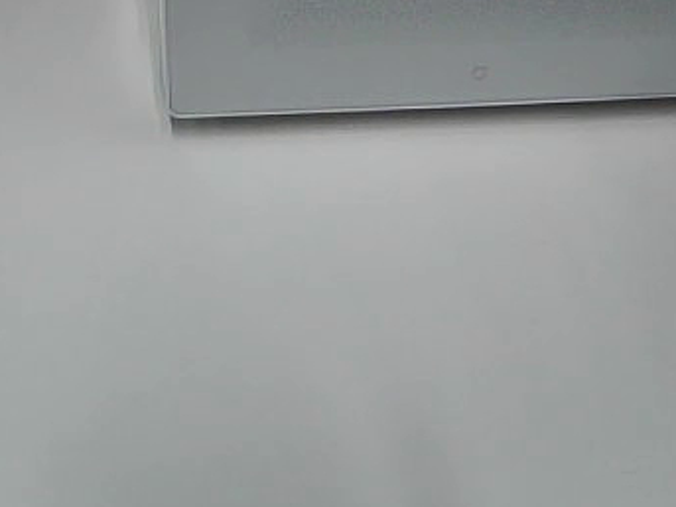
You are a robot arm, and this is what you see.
[request] the point at (36,152) or the point at (174,381) nearer to camera
[reply] The point at (174,381)
[request] how far is the point at (542,409) from the point at (430,413) in real life
[reply] 5.0 centimetres
[request] The point at (645,4) farther than the point at (430,413) by?
[reply] 7.7 centimetres
[request] How far from the camera would you say the point at (542,409) is?
[reply] 42.9 centimetres
[request] What's the distance to the point at (217,275) from the camera position?
[reply] 46.2 centimetres
[request] From this vantage point, how far off is the point at (586,152)?
[reply] 53.7 centimetres
